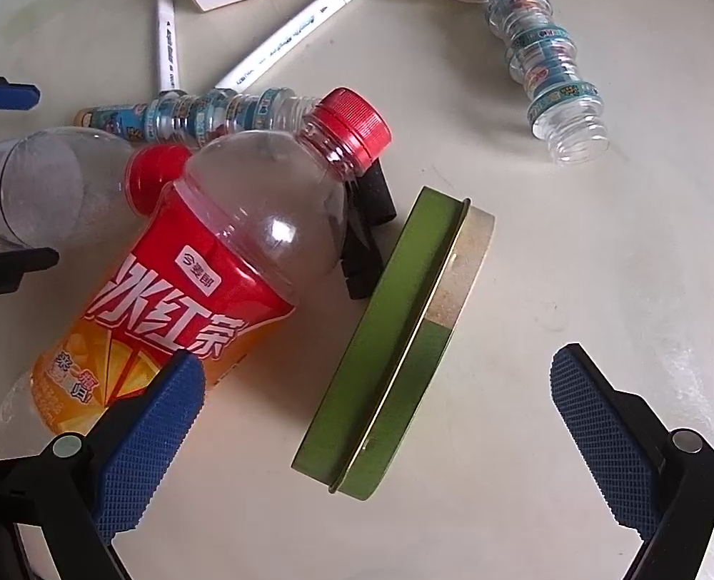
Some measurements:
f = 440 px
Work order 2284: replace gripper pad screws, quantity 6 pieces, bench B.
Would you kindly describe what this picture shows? A gripper with blue textured pads is positioned over a pale surface holding plastic bottles, a green container standing on its edge, white pen-like sticks and some clear ridged items.
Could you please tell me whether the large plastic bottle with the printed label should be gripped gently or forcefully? Gently
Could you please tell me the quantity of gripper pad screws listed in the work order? 6 pieces
So how far away from us is the point at (173,324) in this picture? Answer in meters. Digits only. 0.128
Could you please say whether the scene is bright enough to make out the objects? Yes, it's well lit
i need the depth for the iced-tea bottle @ (202,282)
Answer in meters. Digits only. 0.127
Distance of the point at (617,539) from the lens? Answer in meters. Digits only. 0.137
